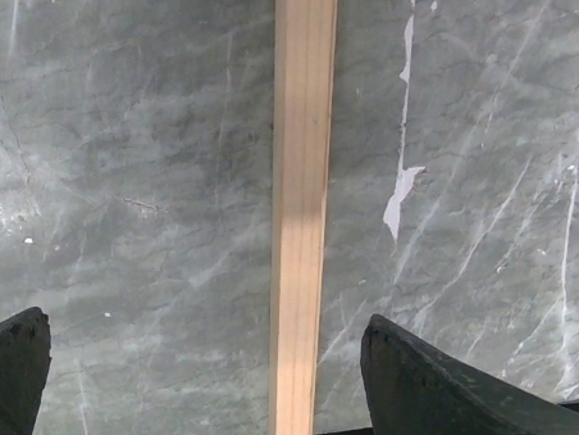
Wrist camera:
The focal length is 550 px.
Let me know the depth of pixel [378, 190]. (in centimeters) Roughly is fine. Just the number.
=> 23
Compute the depth of pixel [96, 262] in camera coordinates. (in centimeters) Roughly is fine. Just the number.
=> 22
is the camera less than 57 cm away from pixel [272, 280]
=> Yes.
Which would the camera see as farther away: pixel [495, 353] or pixel [209, 9]?
=> pixel [495, 353]
Pixel [311, 212]: less than 10 cm from camera?
=> No.
If I'm looking through this camera, how far away is pixel [173, 324] (centimeters)? Roughly is fine. Just the number.
=> 23
